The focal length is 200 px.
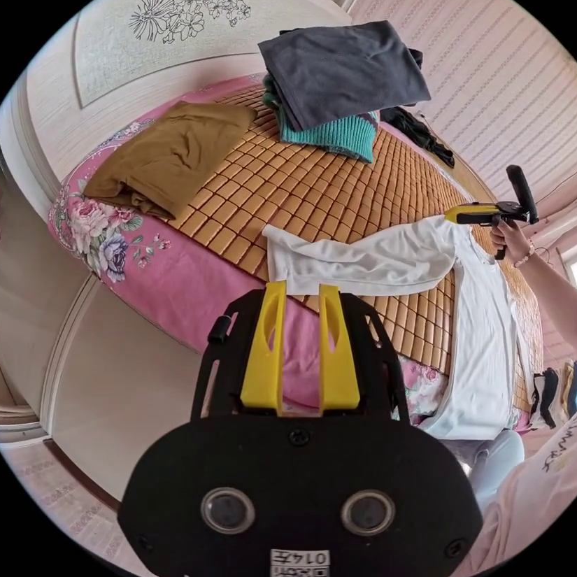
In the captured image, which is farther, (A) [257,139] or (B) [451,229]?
(B) [451,229]

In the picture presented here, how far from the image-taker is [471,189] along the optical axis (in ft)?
2.625

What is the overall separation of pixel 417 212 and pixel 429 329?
0.317m

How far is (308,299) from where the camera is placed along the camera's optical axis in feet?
0.887

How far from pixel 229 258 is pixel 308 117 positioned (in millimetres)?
353

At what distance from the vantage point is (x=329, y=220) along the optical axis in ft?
1.072

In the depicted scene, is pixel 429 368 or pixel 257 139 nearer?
pixel 429 368

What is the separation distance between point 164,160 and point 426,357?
57.5 cm

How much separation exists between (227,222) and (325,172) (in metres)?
0.249

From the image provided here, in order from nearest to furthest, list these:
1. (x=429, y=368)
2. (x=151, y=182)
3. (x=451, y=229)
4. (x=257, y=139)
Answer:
(x=151, y=182), (x=429, y=368), (x=257, y=139), (x=451, y=229)

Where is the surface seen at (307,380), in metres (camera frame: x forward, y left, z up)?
(0.245, -0.023, -0.122)

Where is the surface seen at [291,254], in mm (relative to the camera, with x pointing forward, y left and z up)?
(281, -5, 49)

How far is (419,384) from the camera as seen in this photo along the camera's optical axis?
0.262m

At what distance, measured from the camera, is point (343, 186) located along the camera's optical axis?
374mm

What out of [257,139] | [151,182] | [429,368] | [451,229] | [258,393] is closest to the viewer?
[258,393]

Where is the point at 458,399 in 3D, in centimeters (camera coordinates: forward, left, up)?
(27.1, -34.2, -23.3)

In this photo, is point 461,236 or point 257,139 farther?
point 461,236

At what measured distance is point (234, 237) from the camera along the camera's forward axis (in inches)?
10.69

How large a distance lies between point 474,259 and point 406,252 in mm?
394

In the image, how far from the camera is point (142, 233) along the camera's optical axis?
0.241 meters

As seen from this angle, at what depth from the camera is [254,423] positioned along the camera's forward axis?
5.1cm

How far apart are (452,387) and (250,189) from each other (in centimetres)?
52.4

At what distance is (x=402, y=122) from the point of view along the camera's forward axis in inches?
26.01
